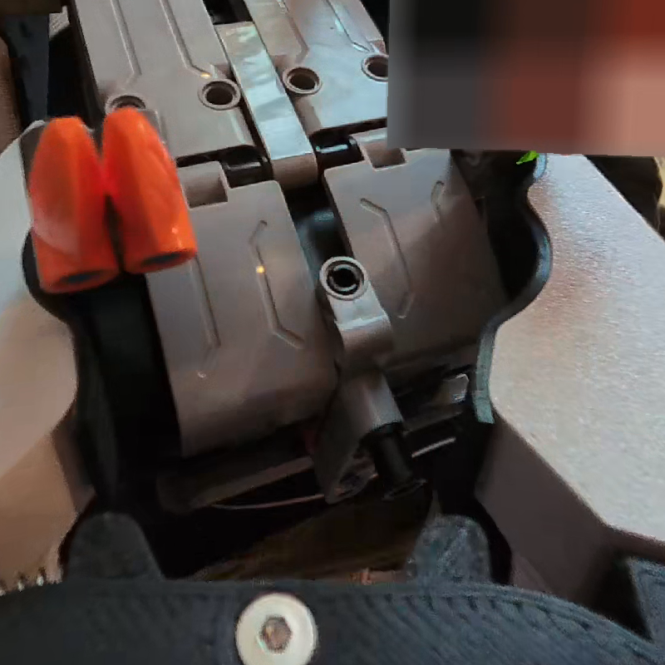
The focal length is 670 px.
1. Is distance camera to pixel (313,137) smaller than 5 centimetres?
Nope
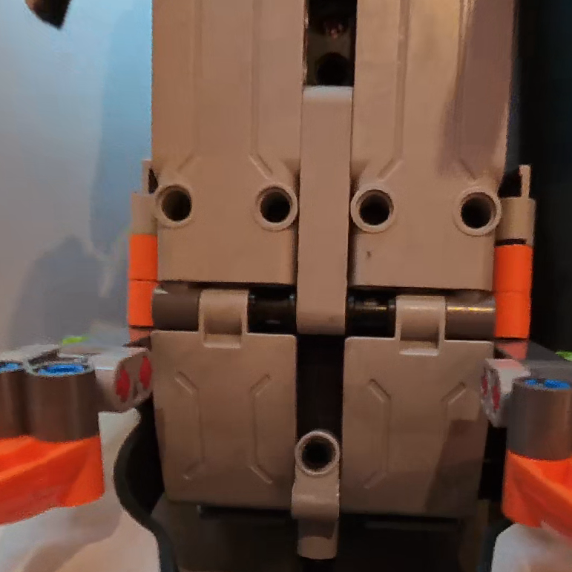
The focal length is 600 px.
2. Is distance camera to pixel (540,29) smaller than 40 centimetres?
Yep
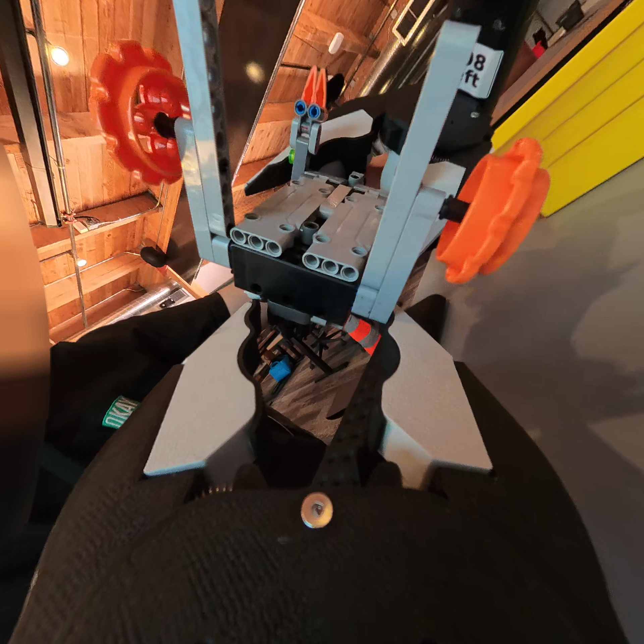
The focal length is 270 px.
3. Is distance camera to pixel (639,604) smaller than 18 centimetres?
Yep
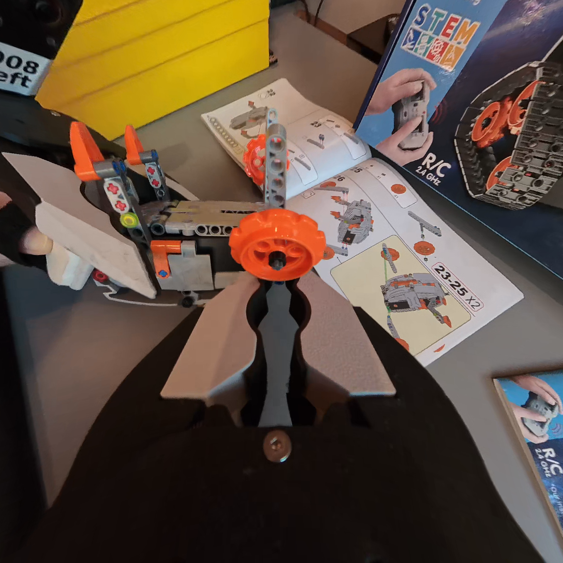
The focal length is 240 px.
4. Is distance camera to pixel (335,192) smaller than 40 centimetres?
Yep
